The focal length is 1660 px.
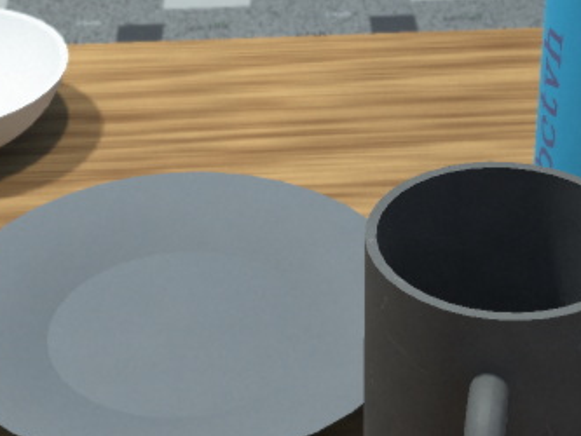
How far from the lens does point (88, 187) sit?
2.199ft

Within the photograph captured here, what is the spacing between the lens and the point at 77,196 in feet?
2.083

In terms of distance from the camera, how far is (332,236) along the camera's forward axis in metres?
0.615

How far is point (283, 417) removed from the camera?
20.94 inches

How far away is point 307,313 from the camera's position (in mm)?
592

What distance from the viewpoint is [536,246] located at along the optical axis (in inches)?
18.67

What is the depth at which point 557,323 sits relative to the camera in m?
0.408

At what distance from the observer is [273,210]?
0.630 m

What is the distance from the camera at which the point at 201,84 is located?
2.422 ft
